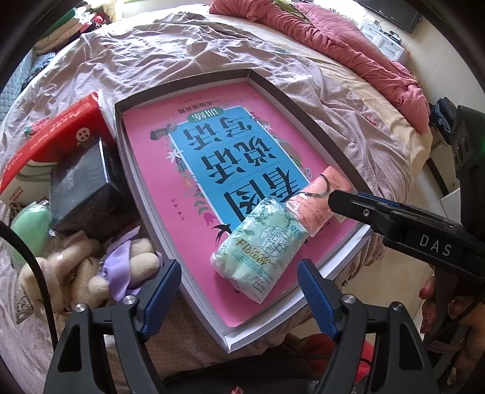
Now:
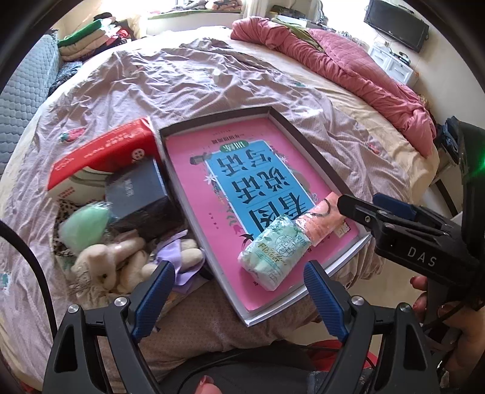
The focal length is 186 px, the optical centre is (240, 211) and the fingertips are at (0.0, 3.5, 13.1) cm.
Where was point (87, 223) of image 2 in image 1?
[25, 230]
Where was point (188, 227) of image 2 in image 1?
[142, 222]
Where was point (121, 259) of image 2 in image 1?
[66, 272]
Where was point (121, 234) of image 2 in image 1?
[66, 238]
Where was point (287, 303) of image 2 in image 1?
[280, 317]
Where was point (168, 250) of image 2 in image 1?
[115, 257]
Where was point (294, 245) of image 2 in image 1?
[287, 239]
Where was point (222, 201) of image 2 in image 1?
[189, 183]
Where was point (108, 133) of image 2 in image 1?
[56, 116]
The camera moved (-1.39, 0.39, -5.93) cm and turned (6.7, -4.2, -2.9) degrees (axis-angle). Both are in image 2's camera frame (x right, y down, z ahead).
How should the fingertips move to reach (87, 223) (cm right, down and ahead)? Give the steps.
Match in image 1: (25, 230)
Lens distortion: too large to triangulate
Depth ≈ 13.8 cm
Right of the camera ≈ -15.2 cm
Down from the camera ≈ 1.2 cm
From the fingertips = (right, down, depth) − fingertips = (-15.2, 1.2, 13.8) − (0.0, 3.5, 13.1) = (-15.2, -2.3, 0.7) cm
Would the fingertips close on that exact spot? no
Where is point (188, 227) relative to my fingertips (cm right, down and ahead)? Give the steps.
Match in image 1: (142, 222)
Lens distortion: too large to triangulate
Depth ≈ 20.0 cm
Right of the camera = (x − centre x) × depth ÷ focal length = (188 − 240) × 20.0 ÷ 186 = -5.6 cm
Down from the camera = (y − centre y) × depth ÷ focal length = (227 − 211) × 20.0 ÷ 186 = 1.7 cm
From the fingertips = (right, down, depth) − fingertips = (-5.6, 1.7, 20.0) − (0.0, 3.5, 13.1) = (-5.6, -1.8, 6.9) cm
Would the fingertips close on that exact spot? no
